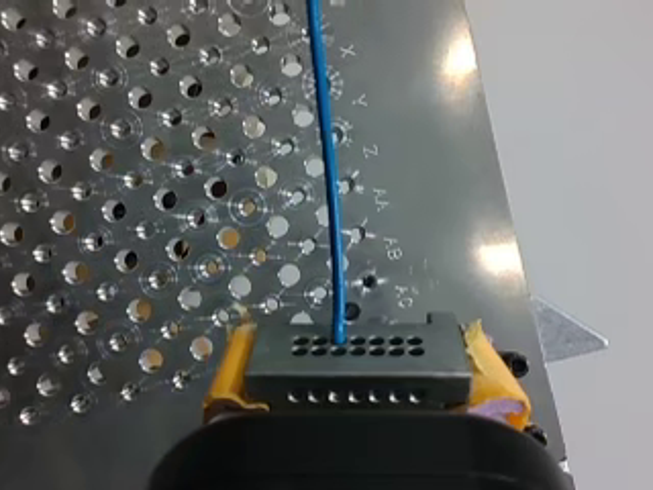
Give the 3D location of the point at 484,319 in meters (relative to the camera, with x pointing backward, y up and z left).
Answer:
(-0.245, -0.030, -0.064)

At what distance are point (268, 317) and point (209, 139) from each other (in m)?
0.074

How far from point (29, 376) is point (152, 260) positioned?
65mm

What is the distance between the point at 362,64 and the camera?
0.245m

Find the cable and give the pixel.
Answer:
[333, 186]

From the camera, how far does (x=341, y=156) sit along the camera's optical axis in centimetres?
24.4

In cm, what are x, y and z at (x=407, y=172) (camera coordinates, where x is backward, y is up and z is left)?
(-24.5, 2.9, -3.2)

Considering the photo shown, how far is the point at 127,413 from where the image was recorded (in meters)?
0.241

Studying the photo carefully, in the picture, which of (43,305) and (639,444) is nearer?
(43,305)

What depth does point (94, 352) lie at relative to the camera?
24.2 centimetres

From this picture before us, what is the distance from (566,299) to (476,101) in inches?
3.67

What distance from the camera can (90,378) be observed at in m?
0.241

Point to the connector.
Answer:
[360,362]

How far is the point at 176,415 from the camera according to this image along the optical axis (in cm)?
24.2

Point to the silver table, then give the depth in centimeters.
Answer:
(64,205), 24.3 centimeters

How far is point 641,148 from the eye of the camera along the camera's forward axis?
26.3 centimetres

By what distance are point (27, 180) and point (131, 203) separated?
0.040m

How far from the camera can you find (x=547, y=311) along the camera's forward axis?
261 mm

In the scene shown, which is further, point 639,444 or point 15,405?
point 639,444
